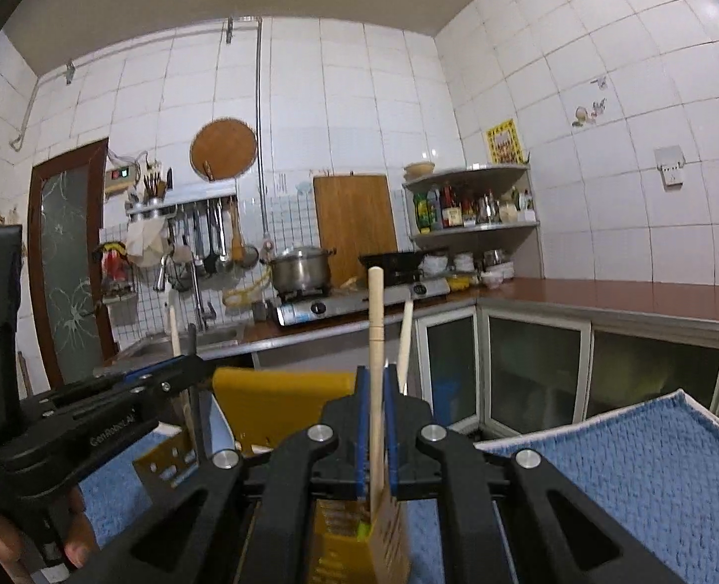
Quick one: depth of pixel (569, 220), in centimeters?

125.5 centimeters

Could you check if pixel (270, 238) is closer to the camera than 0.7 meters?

No

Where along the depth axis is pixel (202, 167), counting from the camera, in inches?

52.7 inches

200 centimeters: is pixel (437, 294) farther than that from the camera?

No

